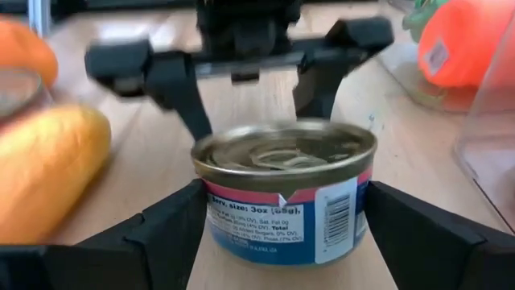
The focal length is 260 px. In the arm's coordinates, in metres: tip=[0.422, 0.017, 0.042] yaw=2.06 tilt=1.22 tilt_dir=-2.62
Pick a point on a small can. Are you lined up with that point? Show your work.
Small can: at (286, 191)
Spot straight below the gripper: (284, 248)
Error right in the image ≈ 0.000 m
Error up in the image ≈ -0.013 m (measured in the arm's xy plane; from this camera angle, the point appears above the landing spot)
Image right, in the arm's axes = (cos(yaw), sin(yaw)) = (cos(2.06), sin(2.06)) = (-0.470, 0.883)
Image up, in the arm's axes = (-sin(yaw), cos(yaw)) = (-0.883, -0.470)
Move = error right × image right + error up × image up = 0.000 × (-0.470, 0.883) + (-0.013) × (-0.883, -0.470) = (0.011, 0.006) m
Target = tip + move = (0.422, 0.017) + (0.011, 0.006) = (0.433, 0.023) m
Distance to move = √(0.011² + 0.006²) = 0.013 m
Lined up (within 0.02 m)? 0.013 < 0.02, so yes
